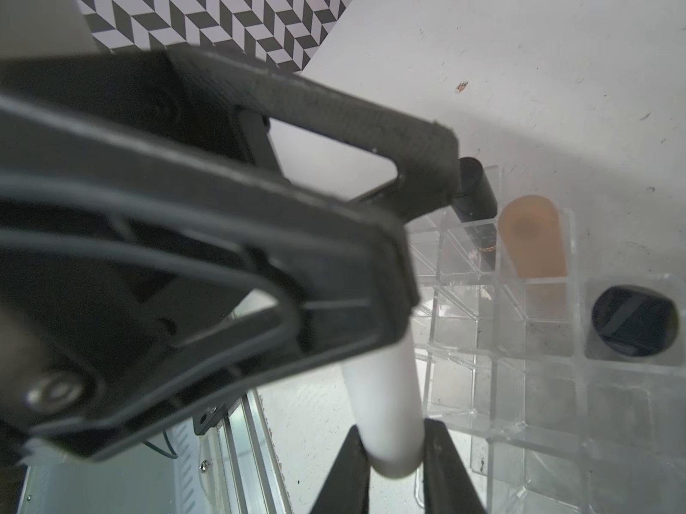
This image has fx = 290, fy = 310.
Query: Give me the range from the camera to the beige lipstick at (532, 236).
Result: 99 millimeters
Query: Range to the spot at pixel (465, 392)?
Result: 158 millimeters
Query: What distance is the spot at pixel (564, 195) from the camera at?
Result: 162 millimeters
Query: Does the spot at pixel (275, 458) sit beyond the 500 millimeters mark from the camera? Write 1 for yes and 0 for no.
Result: 0
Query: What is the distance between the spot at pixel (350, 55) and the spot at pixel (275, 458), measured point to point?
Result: 437 millimeters
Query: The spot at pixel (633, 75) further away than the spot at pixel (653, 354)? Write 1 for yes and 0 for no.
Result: 1
